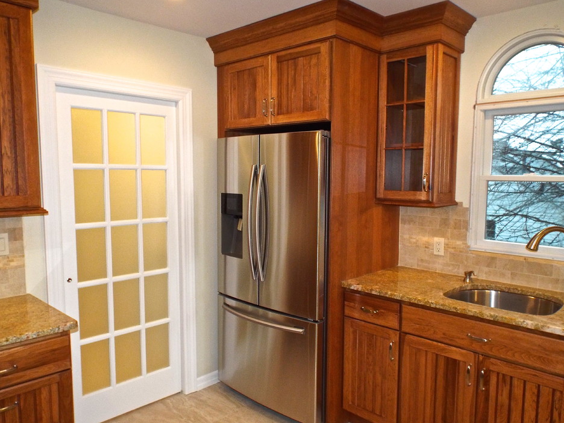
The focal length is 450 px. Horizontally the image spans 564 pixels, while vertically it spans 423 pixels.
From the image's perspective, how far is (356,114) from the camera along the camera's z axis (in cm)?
266

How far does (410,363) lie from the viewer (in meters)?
2.42

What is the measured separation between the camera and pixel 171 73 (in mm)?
2978

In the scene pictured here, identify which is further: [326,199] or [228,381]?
[228,381]

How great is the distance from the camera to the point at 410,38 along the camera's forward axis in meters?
2.65

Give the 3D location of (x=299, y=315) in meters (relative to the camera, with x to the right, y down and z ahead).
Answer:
(0.10, 0.61, 2.64)

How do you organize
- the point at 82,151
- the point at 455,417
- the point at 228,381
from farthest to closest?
the point at 228,381, the point at 82,151, the point at 455,417

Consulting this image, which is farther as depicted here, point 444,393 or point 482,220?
point 482,220

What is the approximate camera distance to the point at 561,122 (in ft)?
8.10

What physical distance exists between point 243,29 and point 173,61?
509 mm

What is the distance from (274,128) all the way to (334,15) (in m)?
0.84

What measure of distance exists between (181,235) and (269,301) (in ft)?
2.58

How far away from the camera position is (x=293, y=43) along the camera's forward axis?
265cm

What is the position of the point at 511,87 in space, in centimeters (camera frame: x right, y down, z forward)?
(134, -72, 262)

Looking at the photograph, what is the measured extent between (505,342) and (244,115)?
2.01 metres

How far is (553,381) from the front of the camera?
1916mm

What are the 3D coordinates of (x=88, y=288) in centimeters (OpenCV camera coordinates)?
(-116, 46, 273)

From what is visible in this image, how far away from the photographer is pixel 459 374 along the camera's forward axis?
2.22 m

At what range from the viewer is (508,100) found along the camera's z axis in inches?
102

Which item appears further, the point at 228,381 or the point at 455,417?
the point at 228,381

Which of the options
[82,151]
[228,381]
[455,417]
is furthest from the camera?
[228,381]

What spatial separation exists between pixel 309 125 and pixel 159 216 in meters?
1.16

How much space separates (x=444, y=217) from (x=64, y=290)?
92.3 inches
